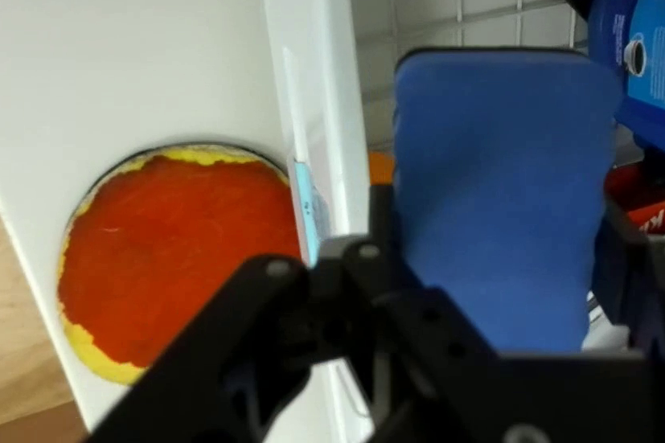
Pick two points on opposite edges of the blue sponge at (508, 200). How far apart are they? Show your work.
Physical span ≈ 5.2 cm
Endpoints: (395, 198), (603, 202)
Span in the image = √((603 − 395)² + (202 − 198)²) = 208 px
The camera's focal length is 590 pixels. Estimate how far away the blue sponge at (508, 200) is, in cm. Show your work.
Depth = focal length × physical span / span in the image = 590 × 5.2 / 208 = 14.8 cm
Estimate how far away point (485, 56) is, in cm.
14.3
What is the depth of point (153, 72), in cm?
31.3
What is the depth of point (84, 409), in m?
0.370
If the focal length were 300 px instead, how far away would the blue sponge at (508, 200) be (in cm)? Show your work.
Depth = focal length × physical span / span in the image = 300 × 5.2 / 208 = 7.5 cm
